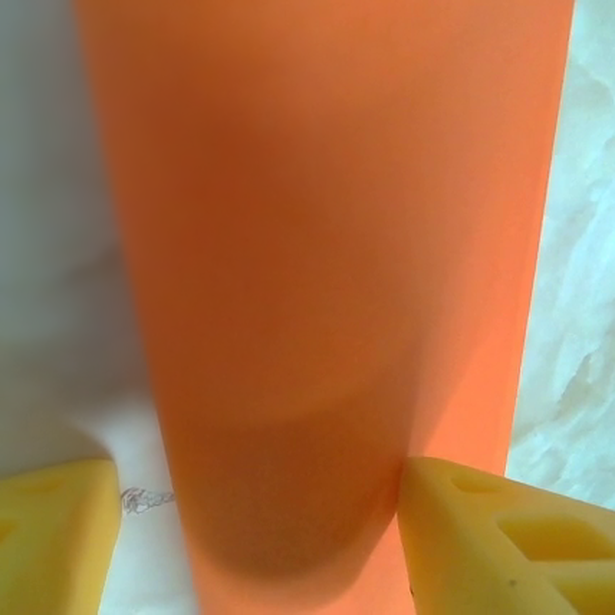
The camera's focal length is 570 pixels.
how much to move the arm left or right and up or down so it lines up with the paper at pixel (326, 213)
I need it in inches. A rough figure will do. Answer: right: 0 in, then up: 2 in
